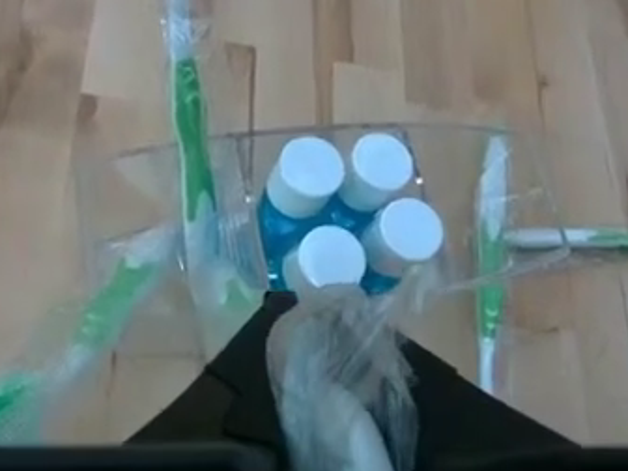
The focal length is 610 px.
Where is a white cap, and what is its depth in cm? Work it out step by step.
Location: (303, 182)
Edges: (288, 213), (324, 141)
Apparent size = √((324 − 288)² + (213 − 141)²) = 80 px
Physical size ≈ 2.7 cm
Distance from the camera = focal length × physical size / apparent size = 610 × 2.7 / 80 = 20.6 cm
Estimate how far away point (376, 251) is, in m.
0.20
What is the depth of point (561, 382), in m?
0.30
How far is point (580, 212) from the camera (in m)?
0.34
